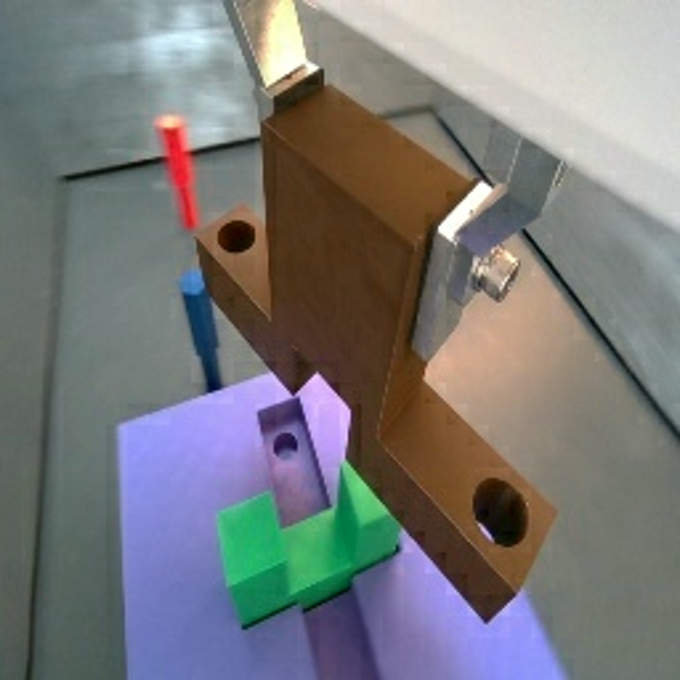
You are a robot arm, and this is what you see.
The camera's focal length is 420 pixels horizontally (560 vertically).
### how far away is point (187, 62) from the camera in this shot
Roughly 56.2 cm.

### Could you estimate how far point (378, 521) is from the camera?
Roughly 22.3 cm.

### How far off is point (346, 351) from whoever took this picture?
Roughly 15.5 cm.

